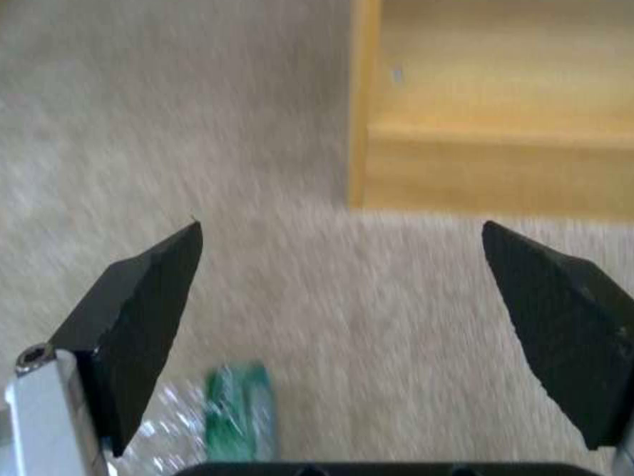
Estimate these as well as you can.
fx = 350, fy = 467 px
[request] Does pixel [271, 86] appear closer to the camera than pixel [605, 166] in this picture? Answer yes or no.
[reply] no
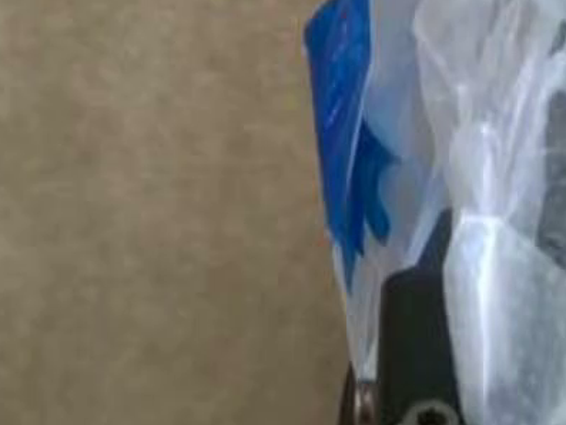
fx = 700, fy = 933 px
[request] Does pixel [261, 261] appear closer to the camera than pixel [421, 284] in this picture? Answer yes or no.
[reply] no
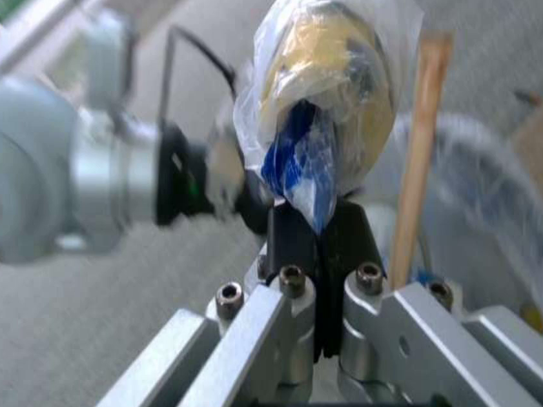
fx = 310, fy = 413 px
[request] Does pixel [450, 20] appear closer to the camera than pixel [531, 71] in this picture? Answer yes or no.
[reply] no
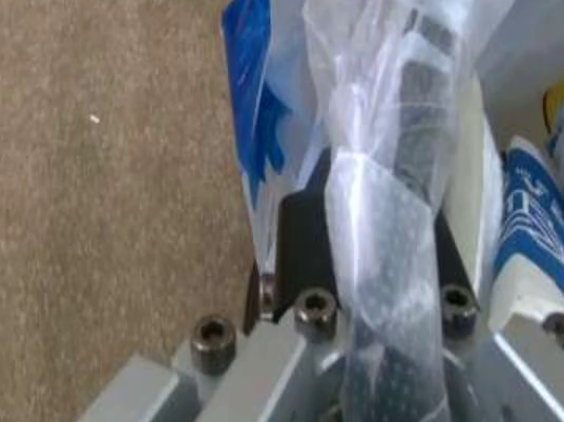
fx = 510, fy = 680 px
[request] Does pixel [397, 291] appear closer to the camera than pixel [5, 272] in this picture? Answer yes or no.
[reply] yes
